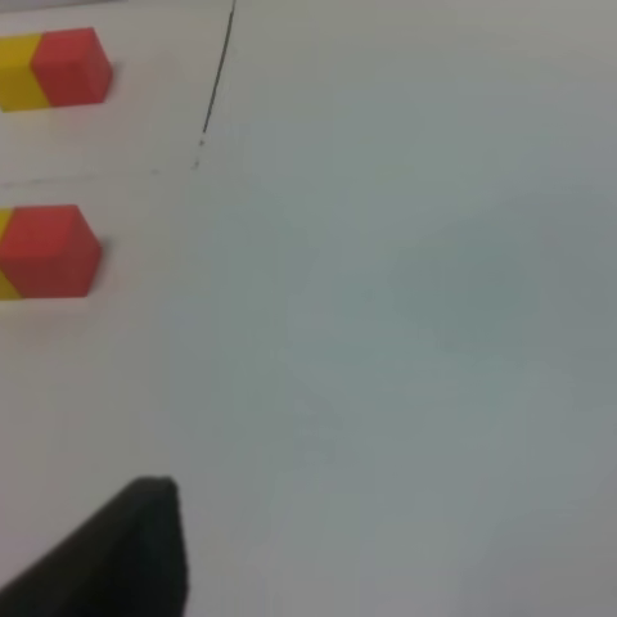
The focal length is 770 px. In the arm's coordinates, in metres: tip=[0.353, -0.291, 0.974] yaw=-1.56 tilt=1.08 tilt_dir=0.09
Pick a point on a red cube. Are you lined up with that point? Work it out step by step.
Red cube: pixel (48, 251)
Spot straight below the gripper: below the image
Offset right in the image: about -0.218 m
Offset up in the image: about 0.258 m
Image right, in the arm's axes = (cos(yaw), sin(yaw)) = (cos(-1.56), sin(-1.56)) = (0.011, -1.000)
Image up, in the arm's axes = (-sin(yaw), cos(yaw)) = (1.000, 0.011)
Move = offset right * image right + offset up * image up = -0.218 * (0.011, -1.000) + 0.258 * (1.000, 0.011) = (0.256, 0.221) m
Target = tip + move = (0.353, -0.291) + (0.256, 0.221) = (0.609, -0.070) m
Length of the move = sqrt(0.256^2 + 0.221^2) = 0.338 m
Lined up (within 0.02 m)? 0.338 >= 0.02, so no
